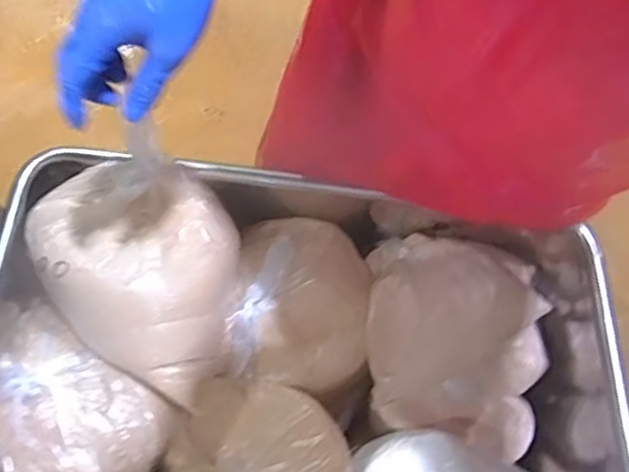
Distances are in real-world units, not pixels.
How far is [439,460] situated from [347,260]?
264 millimetres

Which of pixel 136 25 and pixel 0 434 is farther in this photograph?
pixel 0 434

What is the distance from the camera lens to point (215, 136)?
128.3 centimetres

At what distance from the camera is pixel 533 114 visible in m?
0.484

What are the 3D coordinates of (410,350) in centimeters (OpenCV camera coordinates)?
(12.2, 14.6, 87.5)

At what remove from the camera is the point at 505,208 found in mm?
665

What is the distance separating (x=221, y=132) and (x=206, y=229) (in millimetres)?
570

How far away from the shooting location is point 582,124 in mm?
454

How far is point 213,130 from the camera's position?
1285mm

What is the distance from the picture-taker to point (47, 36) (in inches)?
67.25

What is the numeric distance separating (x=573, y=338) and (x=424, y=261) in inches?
8.52

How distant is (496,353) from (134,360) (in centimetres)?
44.5

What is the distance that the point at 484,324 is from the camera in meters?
0.851

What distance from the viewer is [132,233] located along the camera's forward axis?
732mm

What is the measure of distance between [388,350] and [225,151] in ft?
1.944

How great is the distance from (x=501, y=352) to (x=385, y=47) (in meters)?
0.465

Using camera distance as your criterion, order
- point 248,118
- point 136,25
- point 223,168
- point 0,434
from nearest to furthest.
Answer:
point 136,25 → point 0,434 → point 223,168 → point 248,118

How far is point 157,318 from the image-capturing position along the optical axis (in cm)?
71.6

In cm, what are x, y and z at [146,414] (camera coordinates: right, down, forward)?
(-19.1, 20.3, 75.9)

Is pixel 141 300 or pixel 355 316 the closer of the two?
pixel 141 300

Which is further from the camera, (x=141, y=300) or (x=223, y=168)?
(x=223, y=168)

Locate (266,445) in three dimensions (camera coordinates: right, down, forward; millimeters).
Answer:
(-55, 243, 784)

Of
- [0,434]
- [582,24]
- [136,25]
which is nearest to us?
[582,24]
